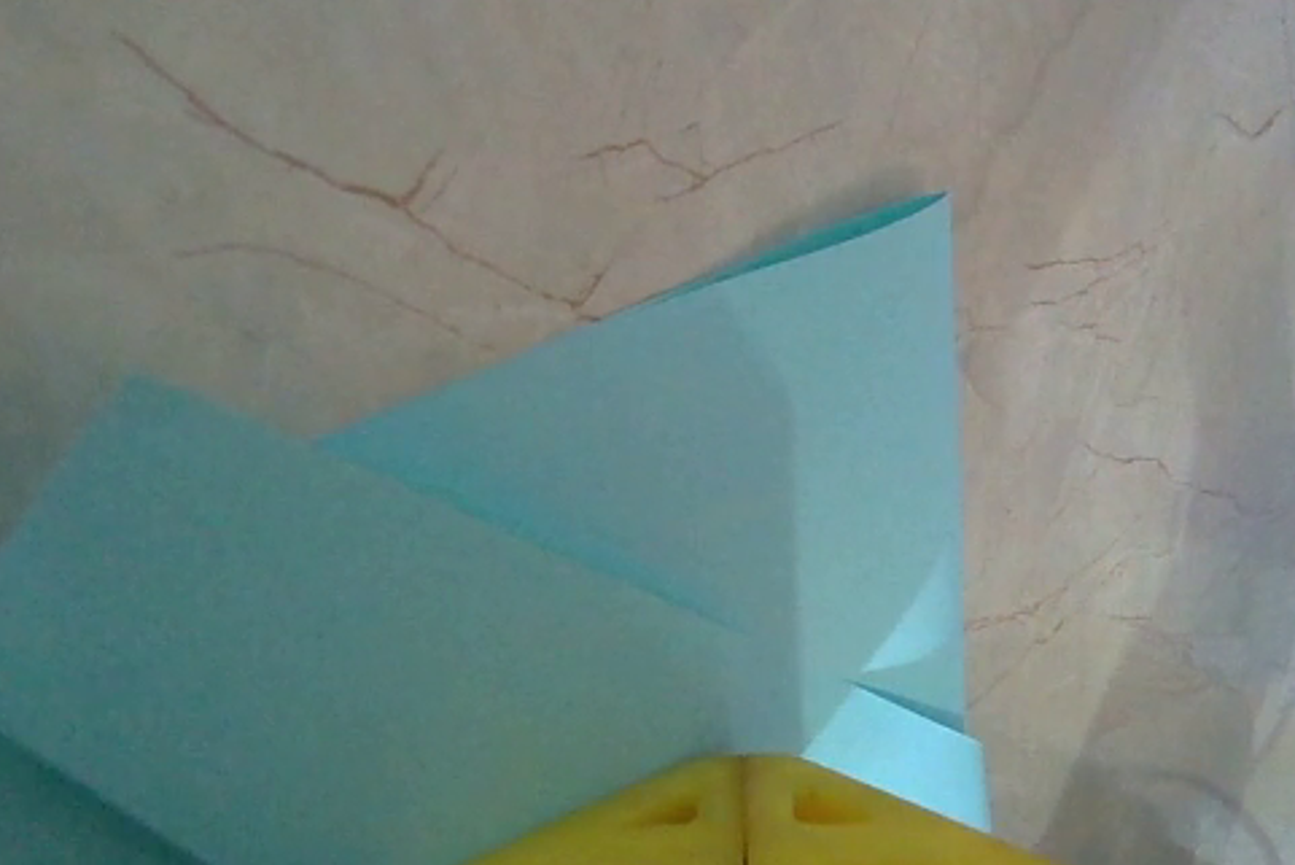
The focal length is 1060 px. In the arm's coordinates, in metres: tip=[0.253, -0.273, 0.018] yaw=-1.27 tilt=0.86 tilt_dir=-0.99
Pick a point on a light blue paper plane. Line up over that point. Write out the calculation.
Light blue paper plane: at (561, 537)
Going straight down, the gripper lands at: (714, 801)
Gap right in the image ≈ -0.017 m
Gap up in the image ≈ 0.030 m
Image right, in the arm's axes = (cos(yaw), sin(yaw)) = (cos(-1.27), sin(-1.27)) = (0.296, -0.955)
Image up, in the arm's axes = (-sin(yaw), cos(yaw)) = (0.955, 0.296)
Move = gap right * image right + gap up * image up = -0.017 * (0.296, -0.955) + 0.030 * (0.955, 0.296) = (0.024, 0.025) m
Goal = tip + move = (0.253, -0.273) + (0.024, 0.025) = (0.277, -0.248) m
Distance to move = sqrt(0.024^2 + 0.025^2) = 0.035 m
Lined up to begin with (within 0.02 m)? 0.035 >= 0.02, so no
